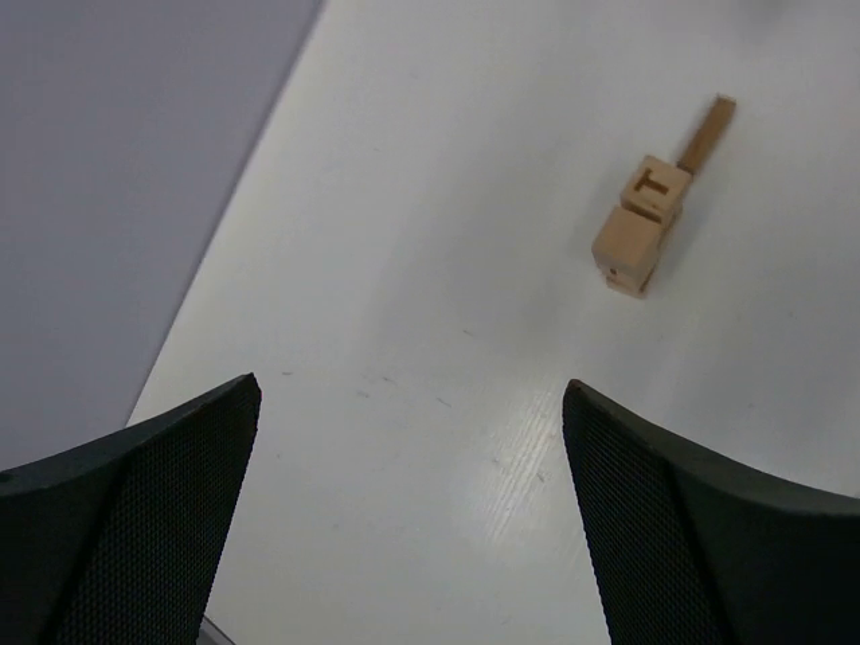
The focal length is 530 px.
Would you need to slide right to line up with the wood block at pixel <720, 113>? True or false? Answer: True.
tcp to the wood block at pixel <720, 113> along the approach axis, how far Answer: 11.3 inches.
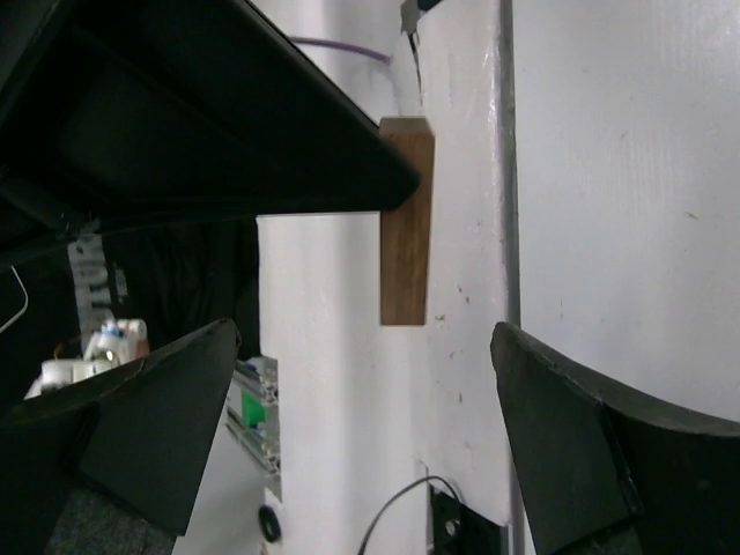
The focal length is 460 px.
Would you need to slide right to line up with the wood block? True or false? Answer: True.
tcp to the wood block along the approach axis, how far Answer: 0.4 inches.
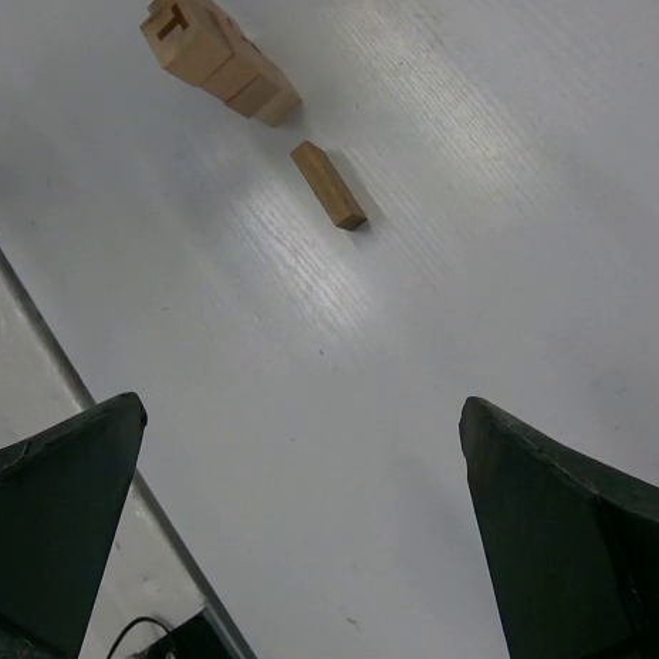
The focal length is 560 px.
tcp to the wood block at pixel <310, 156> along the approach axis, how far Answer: 9.3 inches.
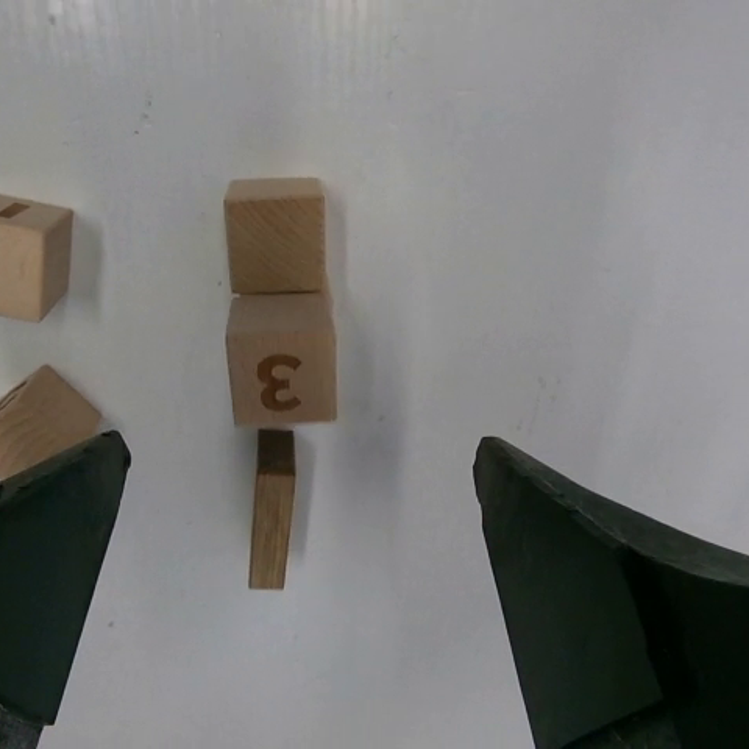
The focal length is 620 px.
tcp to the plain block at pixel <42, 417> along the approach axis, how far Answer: 1.6 inches.
